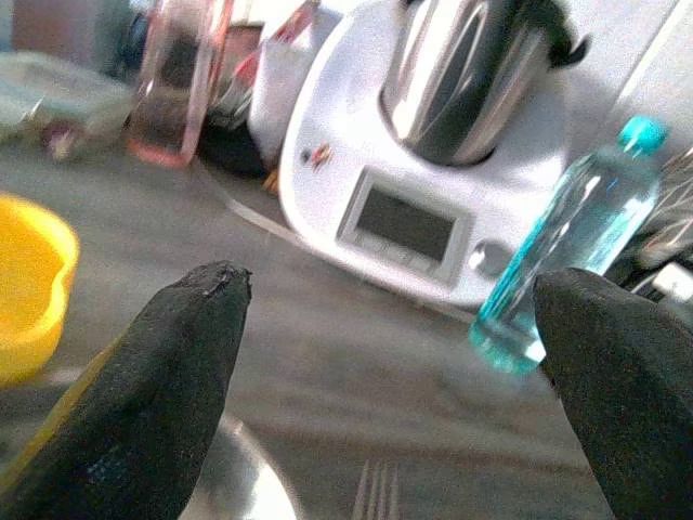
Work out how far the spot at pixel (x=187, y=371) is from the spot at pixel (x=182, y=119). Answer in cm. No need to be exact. 50 cm
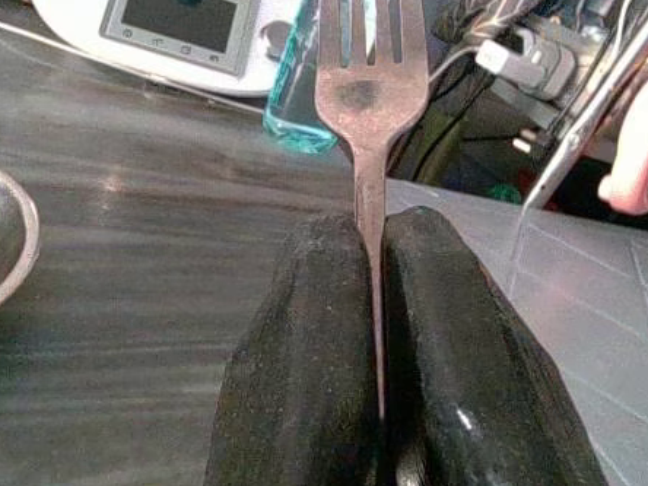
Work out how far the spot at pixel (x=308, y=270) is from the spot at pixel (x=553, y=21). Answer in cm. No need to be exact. 72 cm
